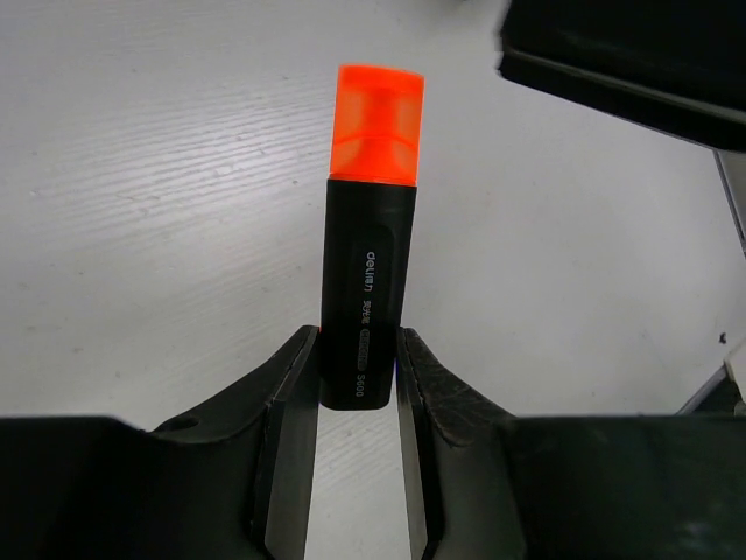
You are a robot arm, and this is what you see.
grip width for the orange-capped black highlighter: 2.5 centimeters.
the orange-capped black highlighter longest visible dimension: 10.3 centimeters.
